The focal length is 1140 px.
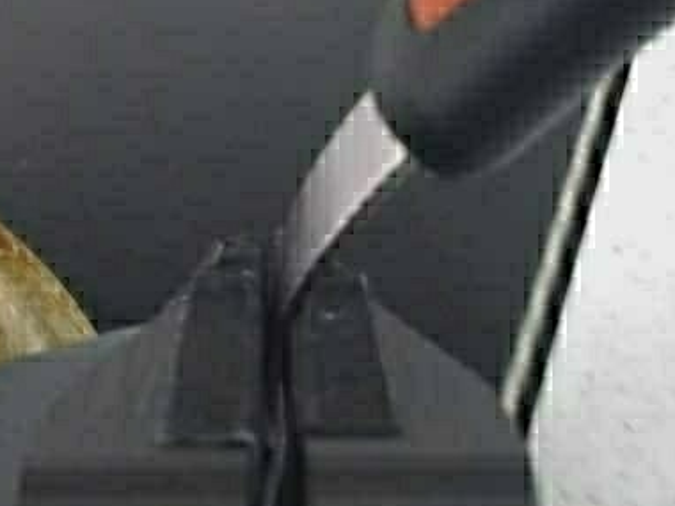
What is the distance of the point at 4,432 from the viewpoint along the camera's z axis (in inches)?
6.60

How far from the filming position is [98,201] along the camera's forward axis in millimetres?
259

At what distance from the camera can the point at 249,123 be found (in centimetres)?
26.5

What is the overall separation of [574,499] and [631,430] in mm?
16

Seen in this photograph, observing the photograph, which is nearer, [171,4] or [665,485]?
[665,485]

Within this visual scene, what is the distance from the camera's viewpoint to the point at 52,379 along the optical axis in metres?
0.175

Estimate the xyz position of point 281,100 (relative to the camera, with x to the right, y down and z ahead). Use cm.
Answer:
(-1.3, -3.6, 26.8)

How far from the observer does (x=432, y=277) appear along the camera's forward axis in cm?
21.5

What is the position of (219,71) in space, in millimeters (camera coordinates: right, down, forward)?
(-29, -44, 279)

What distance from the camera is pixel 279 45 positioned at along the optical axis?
28.1 cm

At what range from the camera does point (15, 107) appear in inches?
11.27

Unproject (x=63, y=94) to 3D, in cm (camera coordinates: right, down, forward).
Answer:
(-6.9, -4.0, 28.5)

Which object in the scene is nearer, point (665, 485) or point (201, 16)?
point (665, 485)

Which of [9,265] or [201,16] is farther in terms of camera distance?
[201,16]

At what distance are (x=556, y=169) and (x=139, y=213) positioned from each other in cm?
9.2

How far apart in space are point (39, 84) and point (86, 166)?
0.036 m

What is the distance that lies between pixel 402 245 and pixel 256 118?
62 mm

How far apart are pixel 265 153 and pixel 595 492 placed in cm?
10.8

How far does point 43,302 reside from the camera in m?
0.205

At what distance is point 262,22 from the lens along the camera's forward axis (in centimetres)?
28.9
